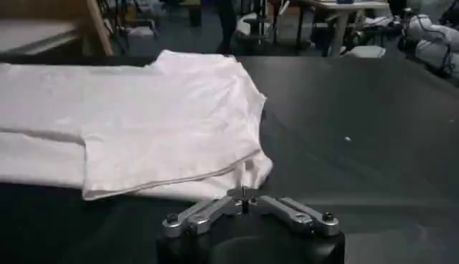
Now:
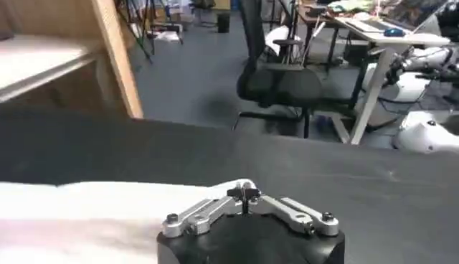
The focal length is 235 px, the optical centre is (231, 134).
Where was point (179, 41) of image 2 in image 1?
[153, 35]
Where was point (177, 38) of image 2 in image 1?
[151, 32]
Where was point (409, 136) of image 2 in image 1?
hidden
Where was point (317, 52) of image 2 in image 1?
[286, 37]
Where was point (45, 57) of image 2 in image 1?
[35, 31]
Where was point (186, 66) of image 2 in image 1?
hidden
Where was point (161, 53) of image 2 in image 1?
[135, 47]
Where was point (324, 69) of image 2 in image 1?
[294, 51]
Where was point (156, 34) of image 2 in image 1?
[129, 30]
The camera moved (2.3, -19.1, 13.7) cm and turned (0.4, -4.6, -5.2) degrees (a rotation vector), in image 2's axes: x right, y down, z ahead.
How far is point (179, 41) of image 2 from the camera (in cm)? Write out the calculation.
In image 1: (153, 35)
Lens distortion: small
Corrected for the turn = (153, 35) rotated by (-0.4, 4.6, 5.2) degrees = (183, 33)
Shift in y = 33 − 41 = -8 px, too small to triangulate
Depth by eye ≈ 428.8 cm
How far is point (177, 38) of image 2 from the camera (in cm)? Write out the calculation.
In image 1: (151, 32)
Lens distortion: small
Corrected for the turn = (151, 32) rotated by (-0.4, 4.6, 5.2) degrees = (181, 30)
Shift in y = 30 − 38 = -8 px, too small to triangulate
Depth by eye ≈ 428.0 cm
